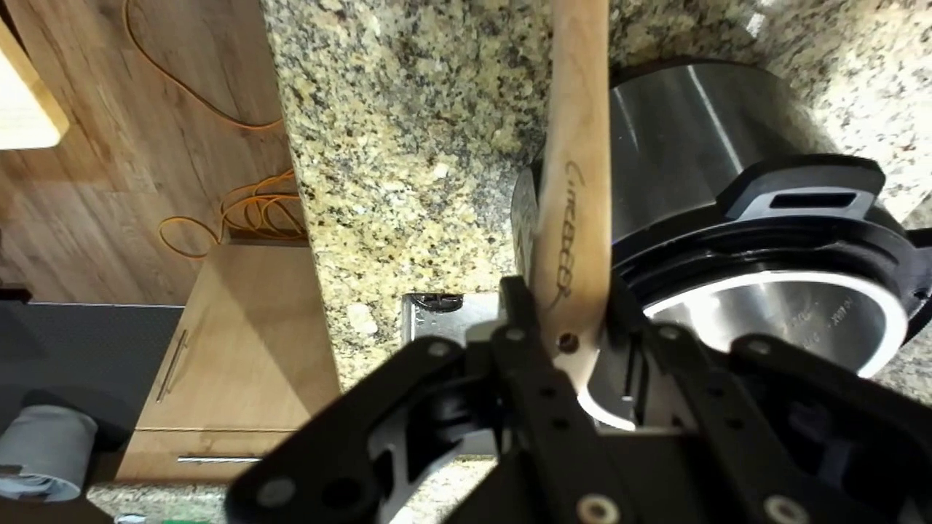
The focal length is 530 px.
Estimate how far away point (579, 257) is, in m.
0.154
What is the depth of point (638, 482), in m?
0.085
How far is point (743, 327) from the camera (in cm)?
40.4
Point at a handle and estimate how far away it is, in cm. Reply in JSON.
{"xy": [578, 167], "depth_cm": 15.8}
